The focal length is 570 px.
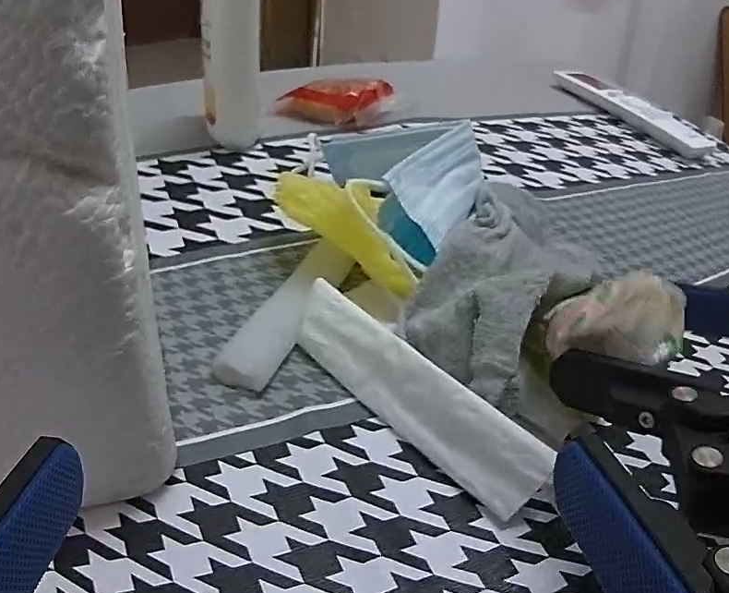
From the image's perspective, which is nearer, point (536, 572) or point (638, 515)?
point (638, 515)

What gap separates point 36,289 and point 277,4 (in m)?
2.854

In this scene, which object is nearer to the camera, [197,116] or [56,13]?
[56,13]

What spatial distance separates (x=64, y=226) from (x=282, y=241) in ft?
0.613

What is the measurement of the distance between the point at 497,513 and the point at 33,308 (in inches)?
5.88

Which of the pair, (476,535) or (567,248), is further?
(567,248)

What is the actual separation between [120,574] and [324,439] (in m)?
0.083

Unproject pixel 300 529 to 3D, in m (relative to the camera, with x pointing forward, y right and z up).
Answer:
(0.166, -0.019, -0.073)

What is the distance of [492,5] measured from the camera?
1.363 meters

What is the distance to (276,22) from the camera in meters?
2.605

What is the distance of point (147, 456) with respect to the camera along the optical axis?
0.503ft

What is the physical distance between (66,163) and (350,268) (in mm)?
167

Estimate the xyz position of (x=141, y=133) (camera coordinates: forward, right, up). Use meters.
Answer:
(0.386, -0.164, 0.121)

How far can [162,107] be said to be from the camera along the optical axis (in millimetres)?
431

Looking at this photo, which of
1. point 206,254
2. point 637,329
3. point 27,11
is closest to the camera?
point 27,11

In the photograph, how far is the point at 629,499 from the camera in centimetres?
8.7

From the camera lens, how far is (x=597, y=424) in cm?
20.7

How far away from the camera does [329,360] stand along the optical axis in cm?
21.6

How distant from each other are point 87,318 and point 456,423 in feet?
0.386

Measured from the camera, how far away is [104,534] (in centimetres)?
15.4

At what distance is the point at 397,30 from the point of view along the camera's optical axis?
1.534 meters

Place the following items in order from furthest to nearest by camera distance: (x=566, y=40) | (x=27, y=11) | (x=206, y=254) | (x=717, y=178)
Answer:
(x=566, y=40) → (x=717, y=178) → (x=206, y=254) → (x=27, y=11)

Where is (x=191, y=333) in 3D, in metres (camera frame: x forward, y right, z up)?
(0.230, -0.072, -0.016)
